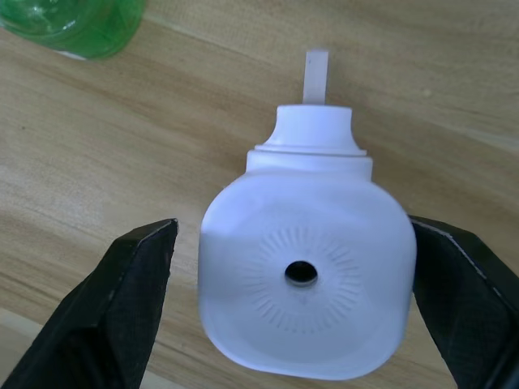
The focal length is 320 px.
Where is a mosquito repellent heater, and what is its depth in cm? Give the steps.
Location: (304, 285)
Edge pixels: (212, 202), (411, 225)
Apparent size = √((411 - 212)² + (225 - 202)²) = 200 px
Real size ≈ 5.1 cm
Depth = focal length × real size / apparent size = 320 × 5.1 / 200 = 8.2 cm
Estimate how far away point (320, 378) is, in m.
0.082
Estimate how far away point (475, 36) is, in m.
0.105
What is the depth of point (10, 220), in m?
0.137
